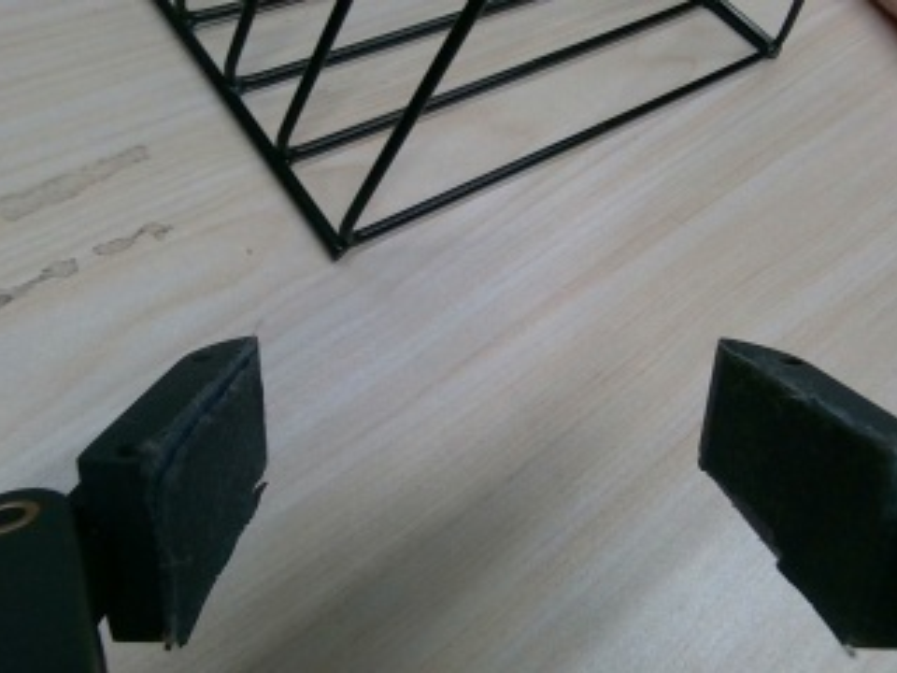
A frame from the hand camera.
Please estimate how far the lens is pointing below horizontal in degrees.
61
